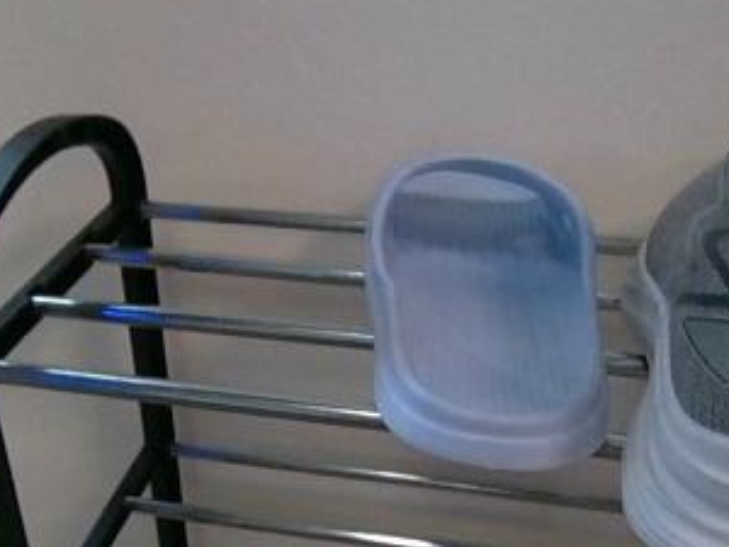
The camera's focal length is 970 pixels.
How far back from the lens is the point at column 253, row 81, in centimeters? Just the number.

53.1

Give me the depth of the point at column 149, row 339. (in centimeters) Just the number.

57.1

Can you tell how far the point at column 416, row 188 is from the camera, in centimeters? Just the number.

42.5

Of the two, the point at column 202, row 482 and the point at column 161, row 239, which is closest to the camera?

point at column 161, row 239

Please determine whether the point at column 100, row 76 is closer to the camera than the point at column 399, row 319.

No

